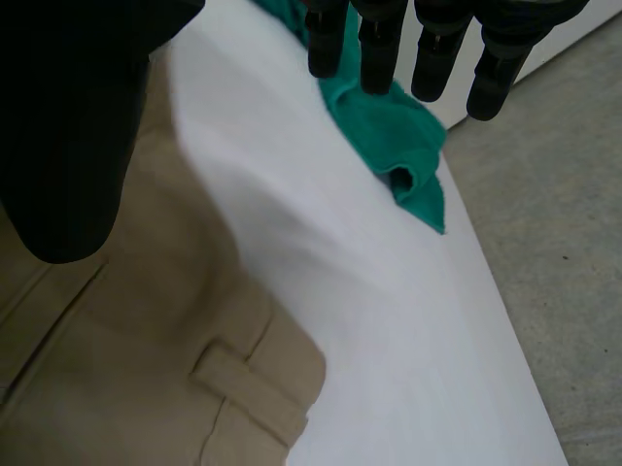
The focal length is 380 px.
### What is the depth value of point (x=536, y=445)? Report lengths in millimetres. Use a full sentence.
Point (x=536, y=445) appears at a camera distance of 377 mm.

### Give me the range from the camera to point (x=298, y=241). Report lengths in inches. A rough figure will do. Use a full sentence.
The z-distance from the camera to point (x=298, y=241) is 10 in.

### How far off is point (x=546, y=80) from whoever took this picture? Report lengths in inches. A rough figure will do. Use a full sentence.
The distance from the camera to point (x=546, y=80) is 27 in.

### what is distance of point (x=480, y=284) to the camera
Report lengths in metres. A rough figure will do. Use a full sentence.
The estimated depth of point (x=480, y=284) from the camera is 0.51 m.

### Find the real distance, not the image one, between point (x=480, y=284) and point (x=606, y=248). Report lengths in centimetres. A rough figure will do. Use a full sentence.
As the crow flies, point (x=480, y=284) to point (x=606, y=248) is 17 cm.

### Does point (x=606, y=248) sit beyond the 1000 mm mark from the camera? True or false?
False

